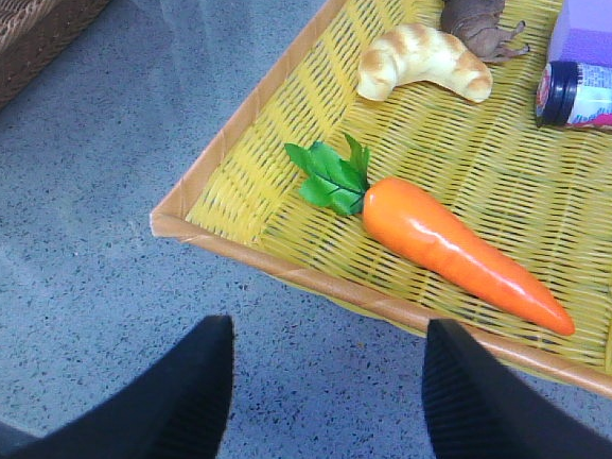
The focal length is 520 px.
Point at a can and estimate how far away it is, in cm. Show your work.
Pixel: (579, 96)
Edge pixels: (598, 128), (603, 67)
Size in the image = √((603 - 598)² + (128 - 67)²) = 61 px
True size ≈ 4.2 cm
Depth = focal length · true size / size in the image = 520 · 4.2 / 61 = 35.8 cm
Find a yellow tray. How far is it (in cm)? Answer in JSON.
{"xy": [574, 203], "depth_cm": 36.1}
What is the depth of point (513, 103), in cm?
41.8
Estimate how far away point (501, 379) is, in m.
0.09
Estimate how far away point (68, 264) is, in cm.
34.4
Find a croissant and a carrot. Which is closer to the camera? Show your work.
Croissant: pixel (412, 53), depth ≈ 39.5 cm
Carrot: pixel (402, 216), depth ≈ 31.1 cm
Depths: 31.1 < 39.5
Closer to the camera: carrot
